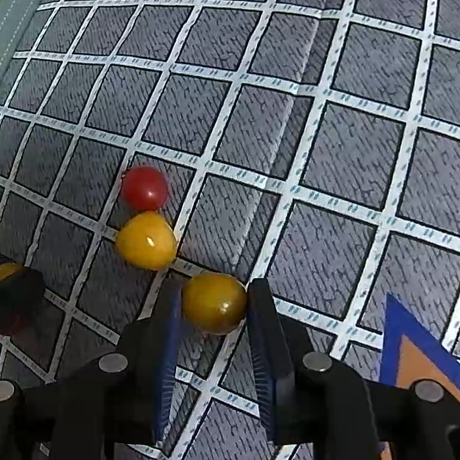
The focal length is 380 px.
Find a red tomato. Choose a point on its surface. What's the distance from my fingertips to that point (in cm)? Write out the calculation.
Where the fingertips would meet: pixel (215, 300), depth ~ 12.9 cm
Red tomato: pixel (145, 186), depth ~ 15.2 cm
Forward = object depth - fingertip depth = 15.2 - 12.9 = 2.3 cm
Right of the fingertips ~ -2.8 cm
Down from the fingertips ~ -4.1 cm
Straight-line distance = sqrt(forward**2 + right**2 + down**2) = sqrt(2.3**2 + (-2.8)**2 + (-4.1)**2) = 5.5 cm
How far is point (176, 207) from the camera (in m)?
0.161
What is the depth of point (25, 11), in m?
0.234
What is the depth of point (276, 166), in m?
0.149
